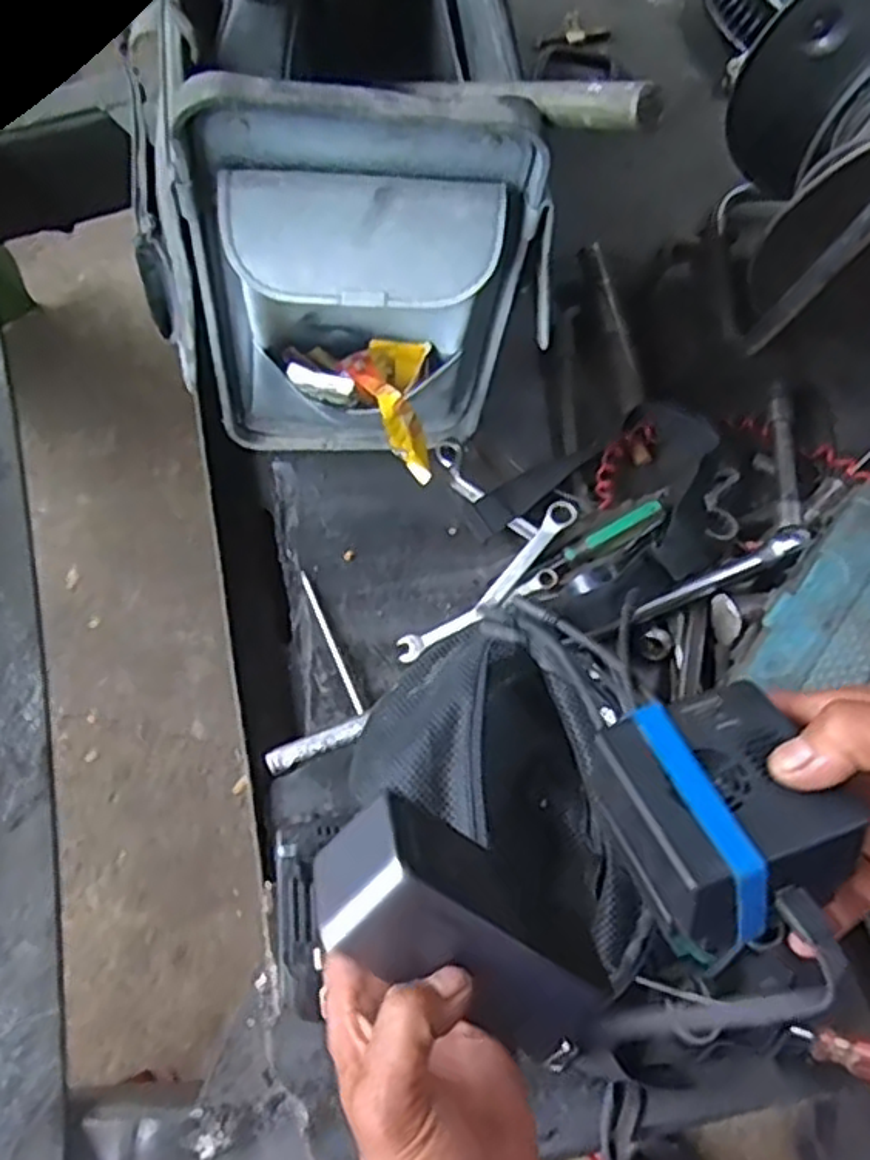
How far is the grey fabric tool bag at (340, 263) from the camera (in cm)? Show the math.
Edge pixels: (359, 86), (359, 451)
Actual size ≈ 24.0 cm
Apparent size = 451 - 86 = 365 px
Focal length ≈ 860 px
Depth = focal length * actual size / apparent size = 860 * 24.0 / 365 = 56.5 cm
